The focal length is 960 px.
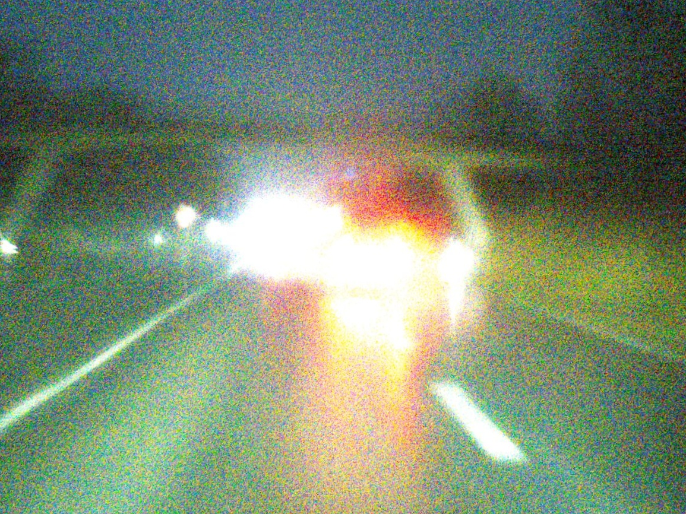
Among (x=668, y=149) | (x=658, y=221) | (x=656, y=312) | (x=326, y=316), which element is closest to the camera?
(x=656, y=312)

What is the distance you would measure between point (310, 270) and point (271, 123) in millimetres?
23652

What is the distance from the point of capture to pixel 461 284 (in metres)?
36.3

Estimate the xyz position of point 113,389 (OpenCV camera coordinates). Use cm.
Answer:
(-213, 118, 892)

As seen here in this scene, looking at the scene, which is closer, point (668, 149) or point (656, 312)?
point (656, 312)

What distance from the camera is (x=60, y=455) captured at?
650 cm

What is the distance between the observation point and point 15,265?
117 feet

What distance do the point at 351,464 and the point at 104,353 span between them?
5.59 meters

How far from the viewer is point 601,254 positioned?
30.7 metres

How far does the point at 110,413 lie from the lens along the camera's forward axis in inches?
306

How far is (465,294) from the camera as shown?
36.3 metres

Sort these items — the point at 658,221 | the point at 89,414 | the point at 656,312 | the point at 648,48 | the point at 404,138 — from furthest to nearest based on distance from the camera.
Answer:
the point at 404,138 → the point at 658,221 → the point at 648,48 → the point at 656,312 → the point at 89,414

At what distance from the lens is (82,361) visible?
10846 millimetres

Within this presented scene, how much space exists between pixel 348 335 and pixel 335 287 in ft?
3.44

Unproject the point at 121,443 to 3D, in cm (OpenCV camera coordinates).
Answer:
(-157, 126, 681)

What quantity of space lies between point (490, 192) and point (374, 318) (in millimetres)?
36717

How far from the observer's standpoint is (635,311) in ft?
66.3

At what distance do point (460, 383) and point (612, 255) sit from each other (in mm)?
21789

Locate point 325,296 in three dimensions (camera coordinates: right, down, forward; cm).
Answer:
(-39, 84, 2156)

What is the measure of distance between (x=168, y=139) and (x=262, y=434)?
40008 millimetres

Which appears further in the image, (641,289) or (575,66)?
(575,66)

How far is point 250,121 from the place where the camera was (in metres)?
44.3

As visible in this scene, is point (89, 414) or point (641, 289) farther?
point (641, 289)
